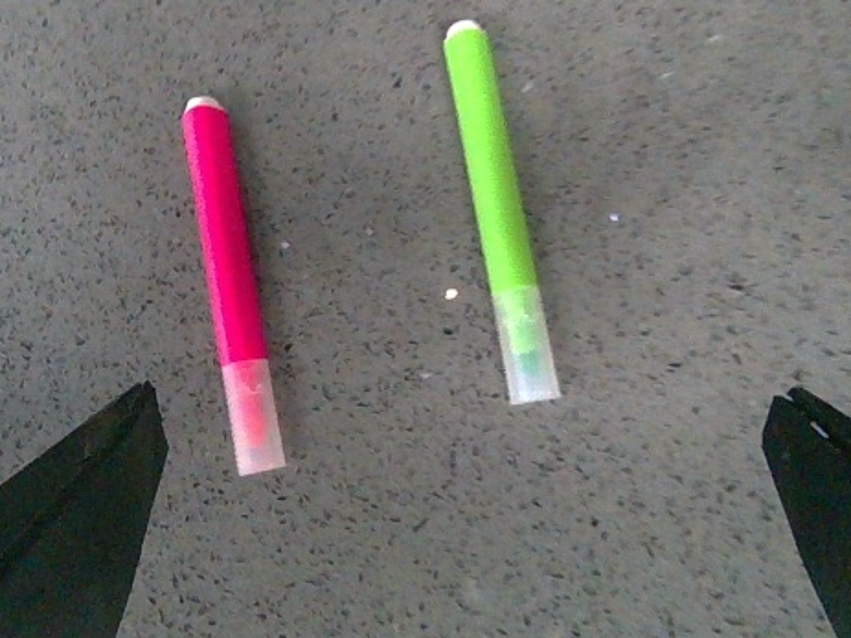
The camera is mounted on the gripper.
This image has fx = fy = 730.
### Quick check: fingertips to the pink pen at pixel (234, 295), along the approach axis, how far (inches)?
4.9in.

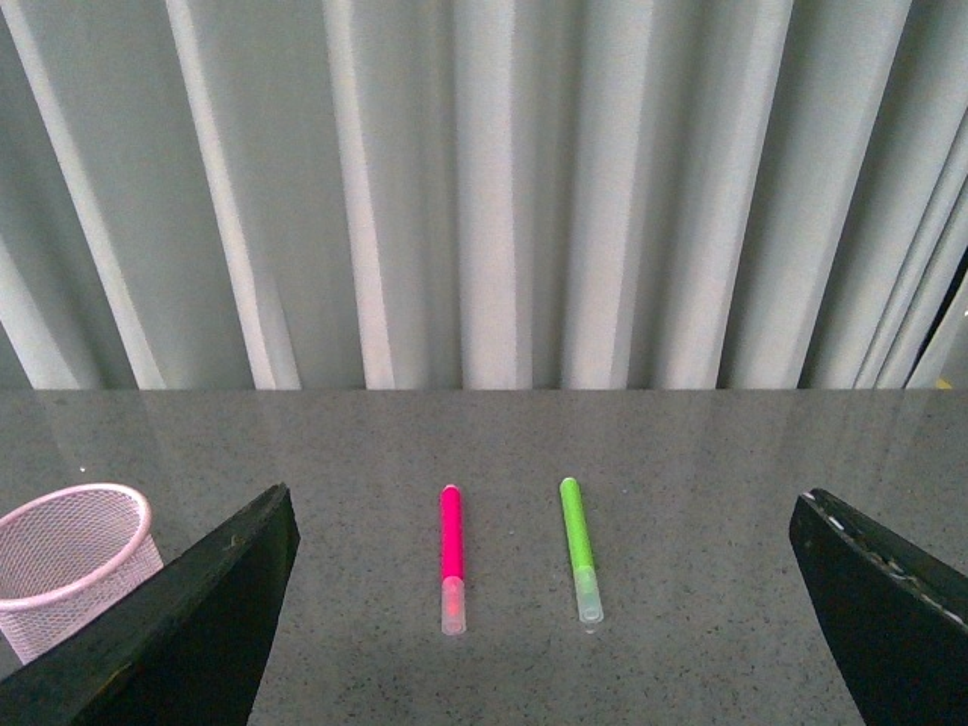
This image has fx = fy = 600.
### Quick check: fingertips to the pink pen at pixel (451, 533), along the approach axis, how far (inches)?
10.0in.

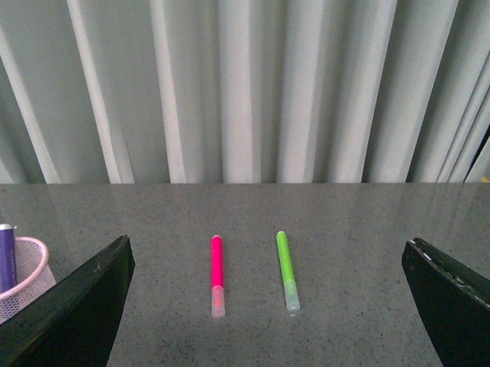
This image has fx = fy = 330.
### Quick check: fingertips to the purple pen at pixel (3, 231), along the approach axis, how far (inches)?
7.4in.

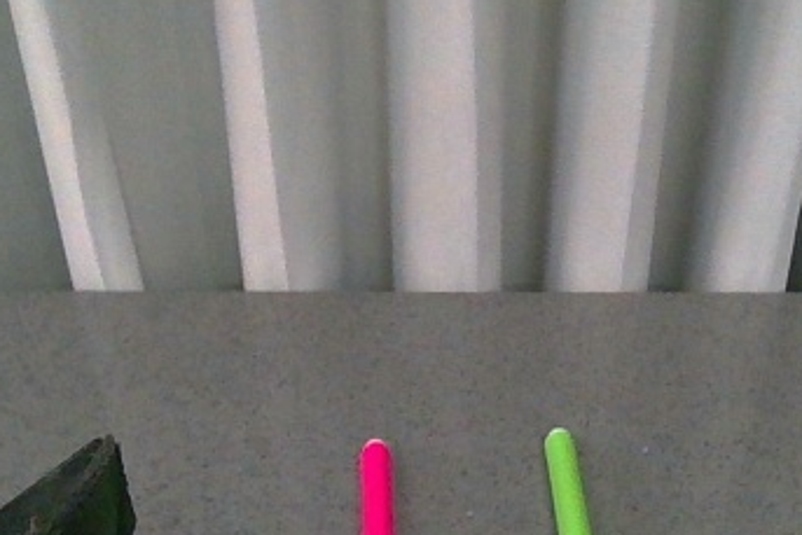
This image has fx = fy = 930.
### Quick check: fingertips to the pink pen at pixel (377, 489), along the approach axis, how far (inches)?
10.6in.

